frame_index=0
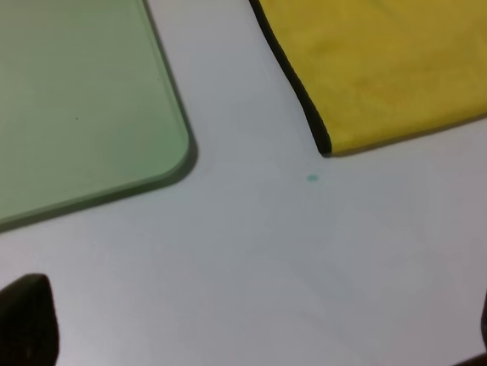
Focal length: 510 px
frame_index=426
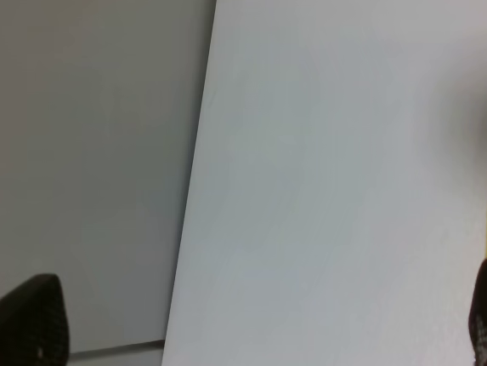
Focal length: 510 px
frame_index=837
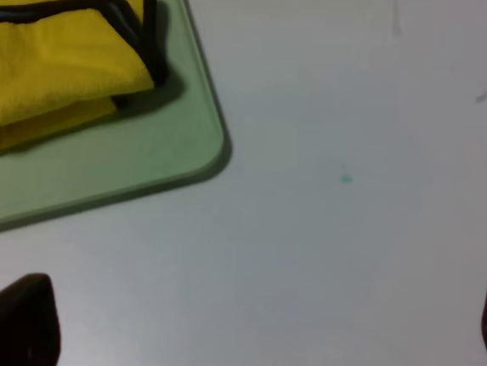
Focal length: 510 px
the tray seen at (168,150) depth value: 0.348 m
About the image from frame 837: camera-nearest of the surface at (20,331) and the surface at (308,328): the surface at (20,331)
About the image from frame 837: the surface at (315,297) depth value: 0.291 m
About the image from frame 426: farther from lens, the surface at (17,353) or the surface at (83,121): the surface at (83,121)
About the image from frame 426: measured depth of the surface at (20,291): 0.111 m
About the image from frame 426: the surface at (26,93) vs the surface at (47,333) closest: the surface at (47,333)
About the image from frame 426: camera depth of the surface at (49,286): 0.115 m
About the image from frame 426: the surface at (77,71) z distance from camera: 0.386 m
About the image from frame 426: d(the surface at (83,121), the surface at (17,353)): 0.316 m
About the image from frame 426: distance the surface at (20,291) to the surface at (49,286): 0.006 m
